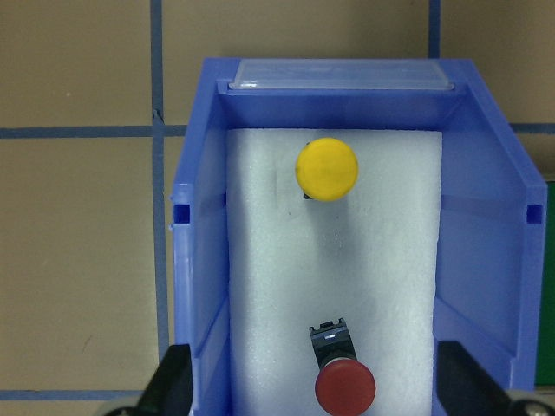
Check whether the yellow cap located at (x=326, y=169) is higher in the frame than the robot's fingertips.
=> Yep.
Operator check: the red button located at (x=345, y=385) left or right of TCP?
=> Right.
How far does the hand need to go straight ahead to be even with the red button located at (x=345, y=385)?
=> 8.7 cm.
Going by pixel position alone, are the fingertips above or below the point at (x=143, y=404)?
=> Above.
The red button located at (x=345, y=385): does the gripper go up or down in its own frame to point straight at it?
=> Down.
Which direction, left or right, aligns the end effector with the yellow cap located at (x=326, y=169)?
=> Right.
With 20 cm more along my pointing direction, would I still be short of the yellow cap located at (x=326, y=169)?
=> Nope.
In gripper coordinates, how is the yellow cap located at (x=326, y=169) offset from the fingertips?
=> Right 1.5 cm, up 7.2 cm and forward 8.9 cm.
